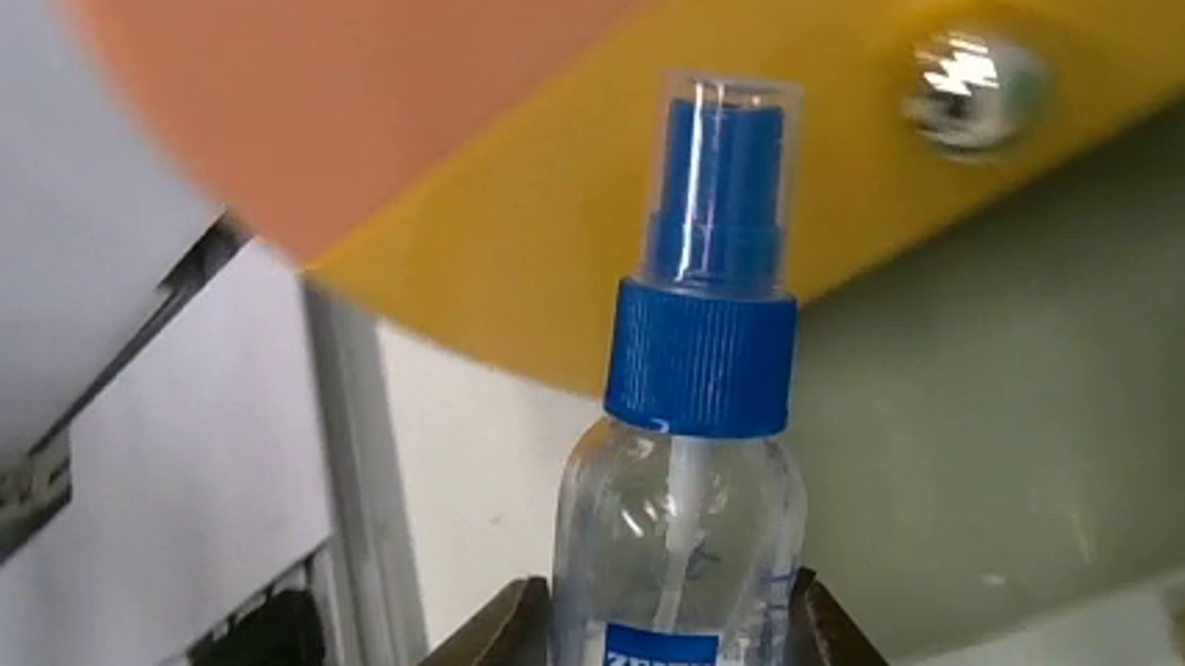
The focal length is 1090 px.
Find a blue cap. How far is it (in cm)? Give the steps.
Pixel: (706, 317)
Endpoints: (694, 433), (727, 82)
Apparent size = sqrt((727 - 694)^2 + (433 - 82)^2) = 353 px
Physical size: about 3.9 cm
Depth = focal length * physical size / apparent size = 1090 * 3.9 / 353 = 12.0 cm
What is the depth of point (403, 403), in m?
0.454
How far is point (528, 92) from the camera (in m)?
0.162
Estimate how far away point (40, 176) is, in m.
0.508
